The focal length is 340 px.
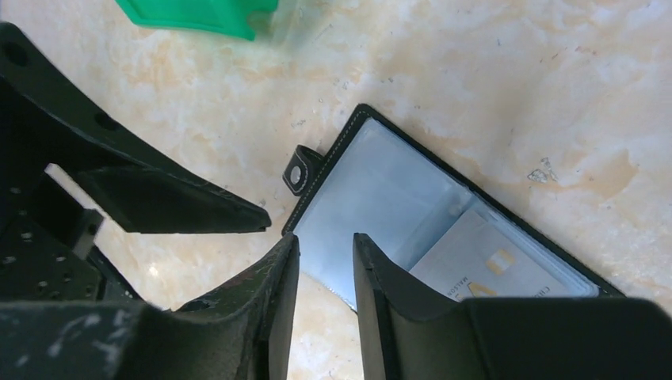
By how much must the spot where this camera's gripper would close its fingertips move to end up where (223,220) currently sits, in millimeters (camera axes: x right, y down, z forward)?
(-50, -7, 15)

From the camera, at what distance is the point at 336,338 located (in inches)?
8.73

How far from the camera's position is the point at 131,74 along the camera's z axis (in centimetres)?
31.4

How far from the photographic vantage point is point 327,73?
8.25 inches

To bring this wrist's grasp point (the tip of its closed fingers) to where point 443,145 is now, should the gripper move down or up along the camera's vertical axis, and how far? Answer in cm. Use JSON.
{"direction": "up", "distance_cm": 4.5}

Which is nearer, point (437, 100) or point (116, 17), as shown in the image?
point (437, 100)

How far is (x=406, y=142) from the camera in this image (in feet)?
0.599

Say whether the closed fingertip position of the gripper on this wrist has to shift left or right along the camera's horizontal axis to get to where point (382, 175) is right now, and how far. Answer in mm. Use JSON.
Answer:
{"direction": "right", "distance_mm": 29}

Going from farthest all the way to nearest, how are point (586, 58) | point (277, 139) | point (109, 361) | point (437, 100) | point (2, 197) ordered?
point (277, 139) → point (437, 100) → point (586, 58) → point (2, 197) → point (109, 361)

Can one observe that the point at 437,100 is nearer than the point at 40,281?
No

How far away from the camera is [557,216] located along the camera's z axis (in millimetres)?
155

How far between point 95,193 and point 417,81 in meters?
0.165

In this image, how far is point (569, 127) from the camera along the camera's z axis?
0.492 feet

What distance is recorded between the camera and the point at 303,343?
9.30 inches

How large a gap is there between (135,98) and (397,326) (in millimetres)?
337

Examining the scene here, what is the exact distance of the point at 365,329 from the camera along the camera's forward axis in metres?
0.110

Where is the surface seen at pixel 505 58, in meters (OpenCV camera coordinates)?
(0.080, -0.063, 0.160)

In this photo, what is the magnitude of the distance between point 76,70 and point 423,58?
379mm

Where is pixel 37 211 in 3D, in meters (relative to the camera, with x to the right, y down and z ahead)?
(-0.130, 0.008, 0.148)

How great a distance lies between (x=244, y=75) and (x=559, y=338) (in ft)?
0.814

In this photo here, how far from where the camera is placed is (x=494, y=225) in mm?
159

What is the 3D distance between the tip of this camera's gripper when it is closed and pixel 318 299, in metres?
0.093

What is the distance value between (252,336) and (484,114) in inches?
5.89

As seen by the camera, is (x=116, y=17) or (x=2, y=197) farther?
(x=116, y=17)

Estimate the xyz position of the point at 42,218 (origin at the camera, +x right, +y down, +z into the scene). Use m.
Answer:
(-0.131, 0.012, 0.150)

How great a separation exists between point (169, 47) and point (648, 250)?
0.336 metres

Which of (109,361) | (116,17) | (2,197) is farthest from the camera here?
(116,17)
